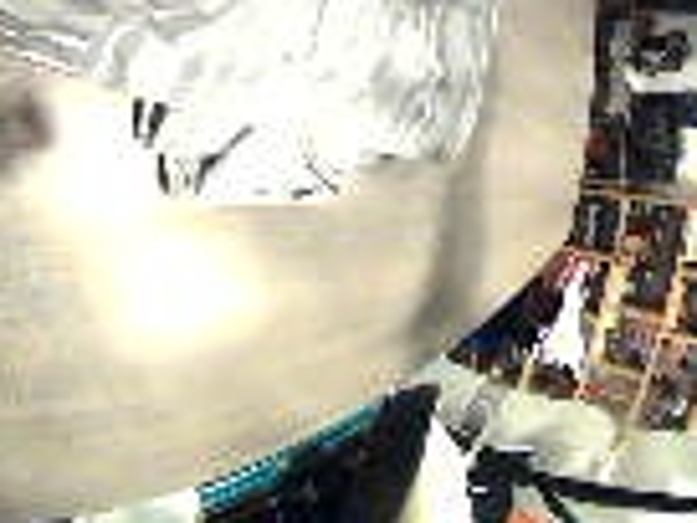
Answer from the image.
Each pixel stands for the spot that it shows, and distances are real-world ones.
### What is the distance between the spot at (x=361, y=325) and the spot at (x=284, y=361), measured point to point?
85 mm

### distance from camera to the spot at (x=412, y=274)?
406 mm

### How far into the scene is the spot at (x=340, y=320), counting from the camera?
345 mm

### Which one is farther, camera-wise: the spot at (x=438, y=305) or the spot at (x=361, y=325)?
the spot at (x=438, y=305)

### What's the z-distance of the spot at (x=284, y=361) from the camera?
312 mm

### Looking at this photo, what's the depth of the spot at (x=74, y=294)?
184 mm

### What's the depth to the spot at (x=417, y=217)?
381 mm

